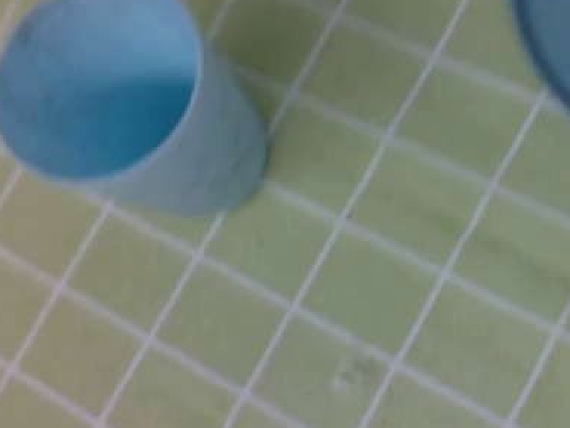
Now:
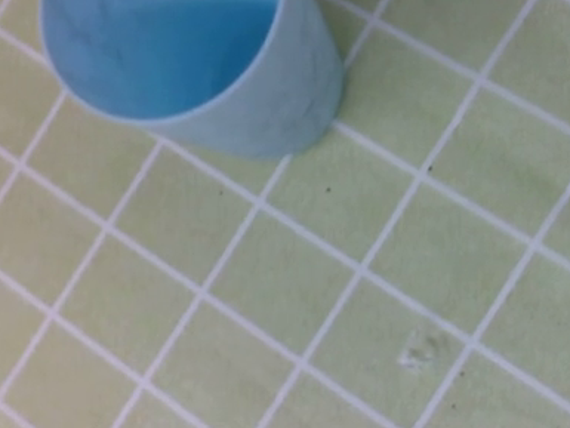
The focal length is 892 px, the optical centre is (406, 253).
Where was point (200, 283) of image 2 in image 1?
[148, 330]
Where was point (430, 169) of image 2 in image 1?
[348, 216]
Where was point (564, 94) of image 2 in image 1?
[462, 143]
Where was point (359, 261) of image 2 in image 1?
[290, 300]
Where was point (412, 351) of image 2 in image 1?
[343, 376]
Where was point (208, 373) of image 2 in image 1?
[159, 413]
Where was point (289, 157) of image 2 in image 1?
[223, 215]
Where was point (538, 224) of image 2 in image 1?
[446, 256]
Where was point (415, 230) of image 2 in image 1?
[340, 269]
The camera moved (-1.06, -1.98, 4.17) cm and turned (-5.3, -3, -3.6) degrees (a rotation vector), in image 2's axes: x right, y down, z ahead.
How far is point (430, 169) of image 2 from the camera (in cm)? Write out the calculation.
Same point in image 1: (348, 216)
Lens distortion: small
Corrected for the turn = (348, 216) rotated by (5.3, 3, 3.6) degrees = (400, 131)
Disparity in y = 131 - 169 = -38 px
Pixels from centre = 131 - 253 = -122 px
Depth = (focal length × move down - pixels from centre × move ahead) / disparity = (892 × (-1.98) - (-122) × 4.17) / (-38) = (-1766.16 - (-508.74)) / (-38) = -1257.42 / (-38) = 33.1 cm
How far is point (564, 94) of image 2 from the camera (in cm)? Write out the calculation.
Same point in image 1: (462, 143)
Lens distortion: small
Corrected for the turn = (462, 143) rotated by (5.3, 3, 3.6) degrees = (520, 63)
Disparity in x = 520 - 564 = -44 px
Pixels from centre = 520 - 406 = 114 px
Depth = (focal length × move right - pixels from centre × move ahead) / disparity = (892 × (-1.06) - 114 × 4.17) / (-44) = (-945.52 - 475.38) / (-44) = -1420.9 / (-44) = 32.3 cm
